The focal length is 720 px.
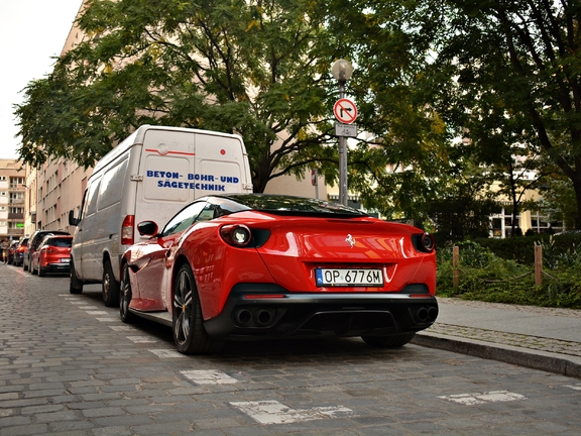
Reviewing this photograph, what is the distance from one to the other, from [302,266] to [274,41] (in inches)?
710

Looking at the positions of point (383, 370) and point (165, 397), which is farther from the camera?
point (383, 370)

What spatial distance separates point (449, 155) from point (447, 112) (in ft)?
10.9

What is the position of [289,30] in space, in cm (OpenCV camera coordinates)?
(-2, -608, 2356)

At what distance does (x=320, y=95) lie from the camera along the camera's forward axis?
2122 cm

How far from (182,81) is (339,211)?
18672 millimetres

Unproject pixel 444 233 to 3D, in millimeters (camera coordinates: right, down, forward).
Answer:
(5076, 516, 23943)

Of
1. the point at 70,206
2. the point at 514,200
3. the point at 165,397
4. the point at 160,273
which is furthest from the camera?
the point at 70,206

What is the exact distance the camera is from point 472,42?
18379 millimetres

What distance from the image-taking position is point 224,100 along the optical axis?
76.6 ft

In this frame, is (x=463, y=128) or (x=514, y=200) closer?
(x=463, y=128)

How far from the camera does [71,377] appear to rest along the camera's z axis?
17.4 ft

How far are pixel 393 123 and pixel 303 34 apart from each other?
14.4 ft

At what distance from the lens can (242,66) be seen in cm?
2490

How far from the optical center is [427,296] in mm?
6099

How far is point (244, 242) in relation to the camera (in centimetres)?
557

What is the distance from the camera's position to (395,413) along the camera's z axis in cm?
424

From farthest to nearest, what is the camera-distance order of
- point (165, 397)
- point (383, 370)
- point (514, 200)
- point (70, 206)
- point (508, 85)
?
point (70, 206), point (514, 200), point (508, 85), point (383, 370), point (165, 397)

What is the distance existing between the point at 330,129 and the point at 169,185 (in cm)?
1564

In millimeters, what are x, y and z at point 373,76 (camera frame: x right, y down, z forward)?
(2181, -3715, 19009)

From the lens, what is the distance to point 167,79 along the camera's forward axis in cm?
2373

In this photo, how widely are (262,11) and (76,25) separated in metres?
6.91

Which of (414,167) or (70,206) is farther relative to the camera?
(70,206)
